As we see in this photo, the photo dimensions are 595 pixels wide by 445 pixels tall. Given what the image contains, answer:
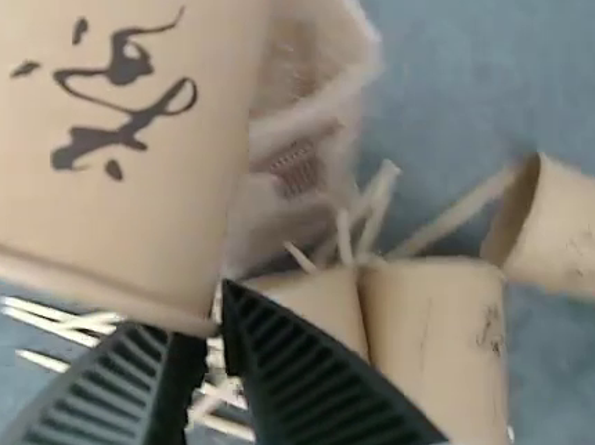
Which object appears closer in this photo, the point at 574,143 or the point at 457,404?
the point at 457,404

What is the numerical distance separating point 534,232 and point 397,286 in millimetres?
82

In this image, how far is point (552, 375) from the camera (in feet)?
1.064

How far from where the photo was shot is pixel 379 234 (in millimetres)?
353

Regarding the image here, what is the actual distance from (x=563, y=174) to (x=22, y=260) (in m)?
0.274

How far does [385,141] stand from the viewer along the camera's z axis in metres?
0.367

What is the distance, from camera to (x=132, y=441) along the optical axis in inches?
3.34

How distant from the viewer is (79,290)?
0.097 metres

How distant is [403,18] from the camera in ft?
1.283

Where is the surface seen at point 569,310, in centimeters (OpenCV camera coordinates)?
(14.0, 4.5, 33.3)

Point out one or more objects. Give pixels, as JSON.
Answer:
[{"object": "held cup", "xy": [93, 72]}]

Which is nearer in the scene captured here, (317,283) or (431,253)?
(317,283)

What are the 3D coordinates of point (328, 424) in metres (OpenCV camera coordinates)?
(0.004, 0.028, 0.089)

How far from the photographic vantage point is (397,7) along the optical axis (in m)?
0.394

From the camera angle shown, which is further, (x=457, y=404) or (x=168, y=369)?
(x=457, y=404)

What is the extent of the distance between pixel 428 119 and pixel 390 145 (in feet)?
0.090

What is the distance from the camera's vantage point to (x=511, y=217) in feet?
1.142

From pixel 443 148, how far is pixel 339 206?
7.3 cm
